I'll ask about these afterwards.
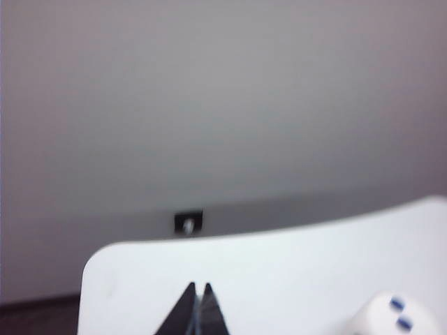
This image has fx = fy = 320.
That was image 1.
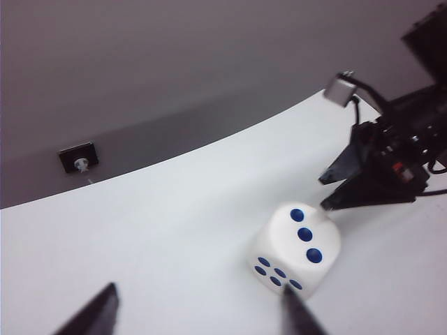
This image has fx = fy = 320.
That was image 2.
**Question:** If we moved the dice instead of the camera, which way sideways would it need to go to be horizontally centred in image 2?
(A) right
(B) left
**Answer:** B

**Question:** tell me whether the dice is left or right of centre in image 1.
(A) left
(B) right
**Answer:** B

